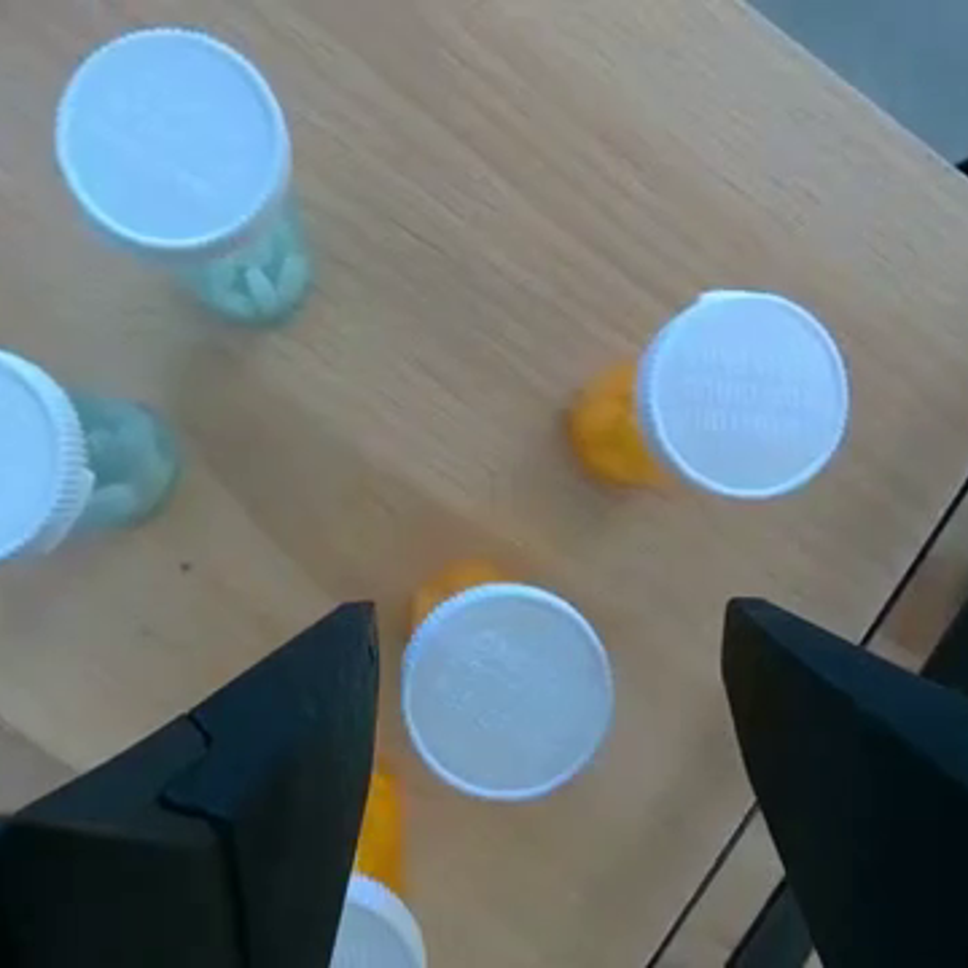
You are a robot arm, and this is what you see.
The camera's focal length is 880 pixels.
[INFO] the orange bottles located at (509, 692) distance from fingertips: 0.01m.
